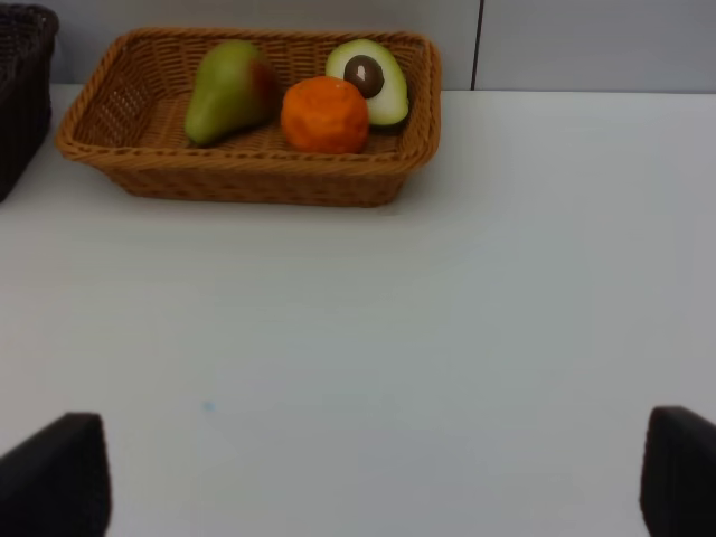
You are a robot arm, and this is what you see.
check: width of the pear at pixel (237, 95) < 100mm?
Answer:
Yep
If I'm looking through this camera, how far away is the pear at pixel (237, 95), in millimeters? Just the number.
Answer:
571
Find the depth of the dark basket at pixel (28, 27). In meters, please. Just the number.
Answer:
0.600
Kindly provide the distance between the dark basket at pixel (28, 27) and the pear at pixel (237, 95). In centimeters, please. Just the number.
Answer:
20.2
